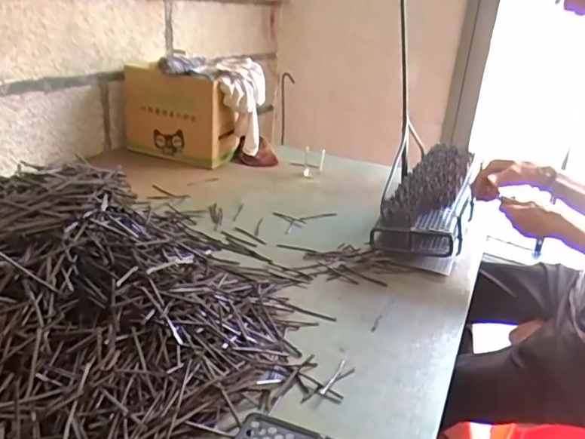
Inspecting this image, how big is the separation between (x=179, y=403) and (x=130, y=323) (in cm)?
11.0

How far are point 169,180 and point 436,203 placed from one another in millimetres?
700

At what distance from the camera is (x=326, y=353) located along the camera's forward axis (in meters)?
0.73

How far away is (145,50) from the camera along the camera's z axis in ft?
5.40

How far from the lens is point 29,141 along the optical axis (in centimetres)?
131.6

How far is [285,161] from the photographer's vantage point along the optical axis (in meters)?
1.56

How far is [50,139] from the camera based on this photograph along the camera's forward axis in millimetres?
1365

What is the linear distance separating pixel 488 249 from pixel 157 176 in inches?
61.30

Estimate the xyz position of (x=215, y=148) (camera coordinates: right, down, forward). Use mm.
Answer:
(-218, -201, 1471)

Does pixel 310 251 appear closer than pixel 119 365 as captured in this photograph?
No

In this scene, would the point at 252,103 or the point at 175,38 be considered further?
the point at 175,38

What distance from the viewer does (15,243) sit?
61.4 cm

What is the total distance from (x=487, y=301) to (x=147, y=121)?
1.03m

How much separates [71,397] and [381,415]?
1.153 ft

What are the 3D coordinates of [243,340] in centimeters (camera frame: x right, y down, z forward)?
(-6.5, 16.0, 68.9)

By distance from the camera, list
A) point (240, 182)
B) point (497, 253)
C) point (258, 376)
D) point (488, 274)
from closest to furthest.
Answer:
point (258, 376), point (488, 274), point (240, 182), point (497, 253)

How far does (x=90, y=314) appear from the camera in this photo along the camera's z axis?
0.62 metres

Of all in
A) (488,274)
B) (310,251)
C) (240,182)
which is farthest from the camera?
(240,182)

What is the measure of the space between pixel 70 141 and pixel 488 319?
117.7 cm

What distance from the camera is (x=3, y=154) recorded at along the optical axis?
1.25 meters

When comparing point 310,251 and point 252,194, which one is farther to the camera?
point 252,194

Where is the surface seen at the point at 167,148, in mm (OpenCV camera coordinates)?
(-365, -206, 1525)

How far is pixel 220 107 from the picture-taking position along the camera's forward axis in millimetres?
1431
